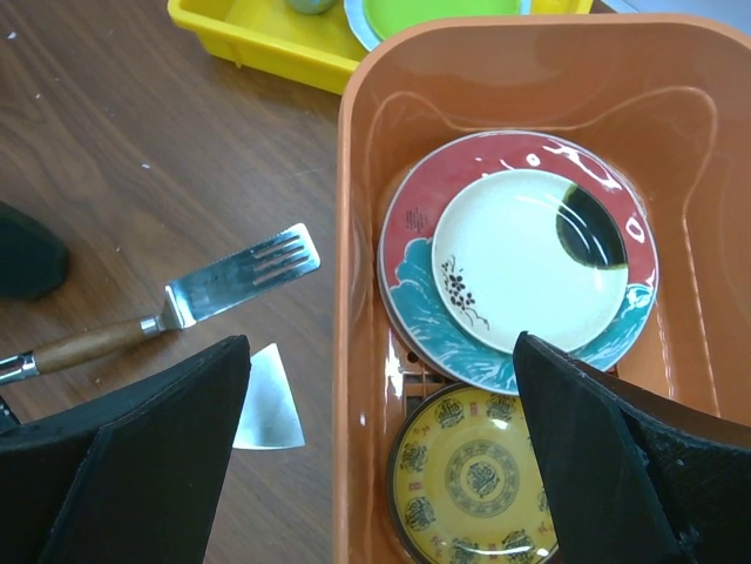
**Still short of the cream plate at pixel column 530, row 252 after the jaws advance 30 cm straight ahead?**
no

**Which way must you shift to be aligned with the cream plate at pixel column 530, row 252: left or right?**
right

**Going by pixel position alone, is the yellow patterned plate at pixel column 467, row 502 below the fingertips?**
yes

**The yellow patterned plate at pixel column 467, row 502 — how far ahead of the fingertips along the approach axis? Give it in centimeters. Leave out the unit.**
1.5

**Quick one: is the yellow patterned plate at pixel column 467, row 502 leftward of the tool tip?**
no

